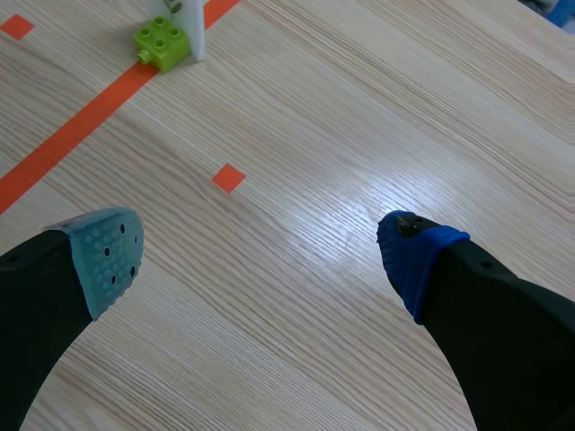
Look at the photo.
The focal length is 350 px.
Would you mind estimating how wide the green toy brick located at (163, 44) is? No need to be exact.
About 4cm across.
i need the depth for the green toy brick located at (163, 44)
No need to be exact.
Somewhere near 29cm.
